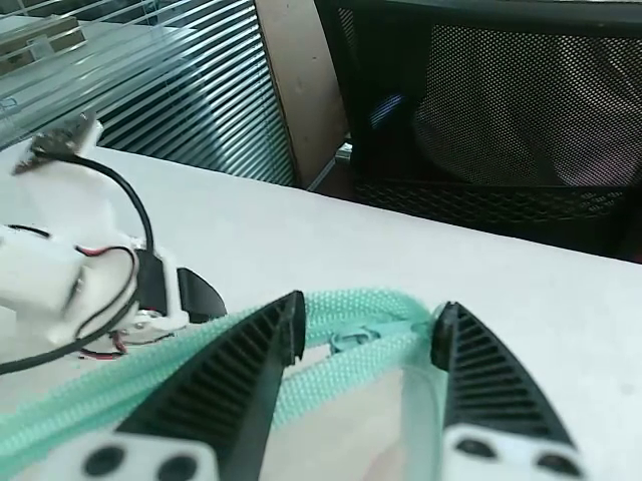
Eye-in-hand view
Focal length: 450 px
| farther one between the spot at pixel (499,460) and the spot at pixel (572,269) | spot at pixel (572,269) |
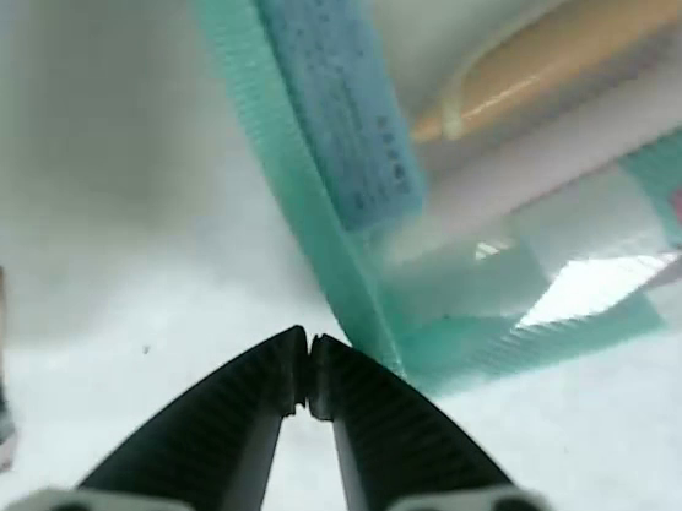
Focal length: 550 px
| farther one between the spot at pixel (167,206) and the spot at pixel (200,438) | spot at pixel (167,206) |
